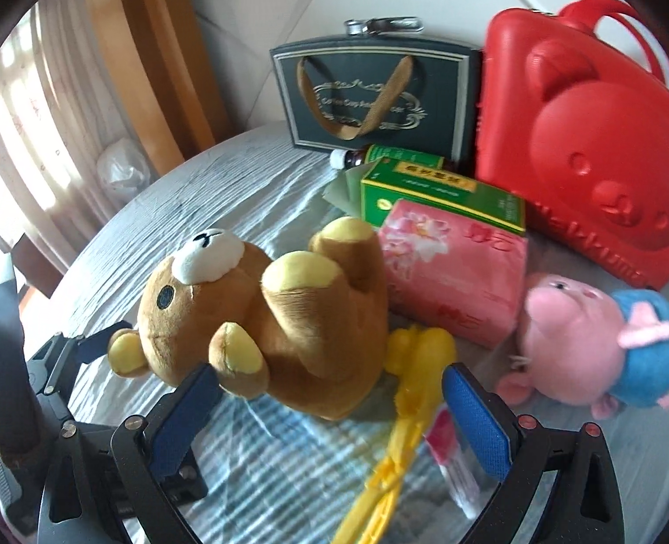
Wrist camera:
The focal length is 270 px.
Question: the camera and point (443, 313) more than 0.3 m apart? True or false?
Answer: False.

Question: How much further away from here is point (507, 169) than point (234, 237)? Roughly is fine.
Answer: 0.05 m.

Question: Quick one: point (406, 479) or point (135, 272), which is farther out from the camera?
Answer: Point (135, 272).

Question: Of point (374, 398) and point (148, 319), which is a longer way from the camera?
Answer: Point (374, 398).

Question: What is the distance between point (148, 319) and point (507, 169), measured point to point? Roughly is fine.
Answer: 0.31 m.

